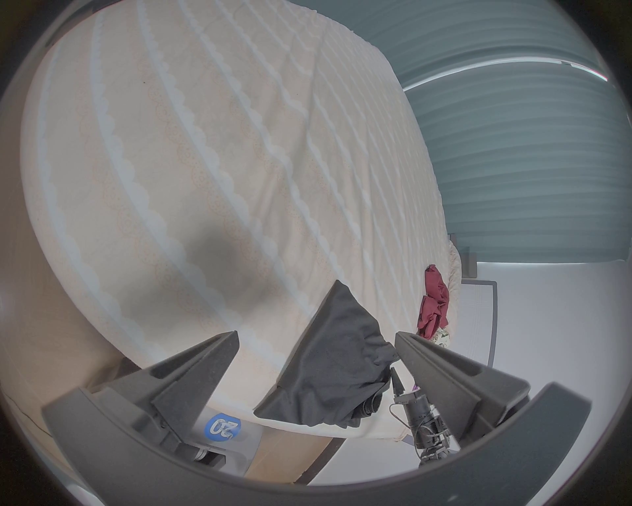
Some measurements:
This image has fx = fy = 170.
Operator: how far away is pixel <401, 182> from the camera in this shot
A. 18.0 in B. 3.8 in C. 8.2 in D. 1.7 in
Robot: A
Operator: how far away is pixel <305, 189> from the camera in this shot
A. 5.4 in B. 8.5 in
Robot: B
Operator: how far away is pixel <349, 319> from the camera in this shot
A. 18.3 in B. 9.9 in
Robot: B
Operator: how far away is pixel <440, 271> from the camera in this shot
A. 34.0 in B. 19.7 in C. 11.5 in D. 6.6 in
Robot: A
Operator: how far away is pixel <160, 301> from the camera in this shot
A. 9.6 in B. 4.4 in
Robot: B
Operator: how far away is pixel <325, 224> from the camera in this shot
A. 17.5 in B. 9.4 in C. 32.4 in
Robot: B
